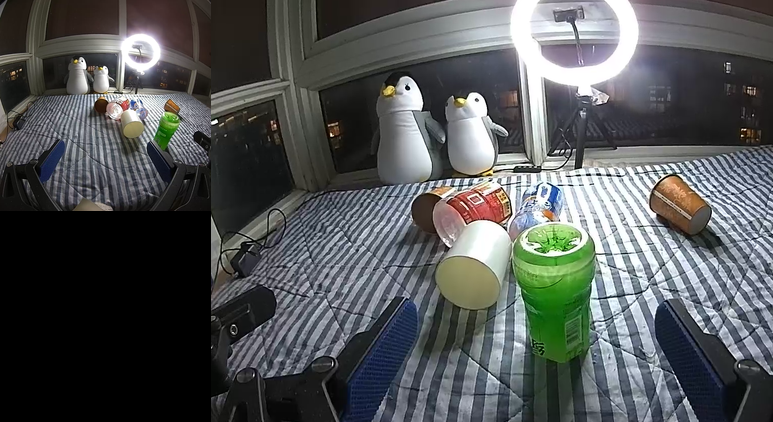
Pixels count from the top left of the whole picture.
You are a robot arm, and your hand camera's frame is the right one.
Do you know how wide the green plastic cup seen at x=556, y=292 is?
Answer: 0.056 m
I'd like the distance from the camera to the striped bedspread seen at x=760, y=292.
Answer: 0.302 m
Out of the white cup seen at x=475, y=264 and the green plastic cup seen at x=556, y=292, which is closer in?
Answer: the green plastic cup
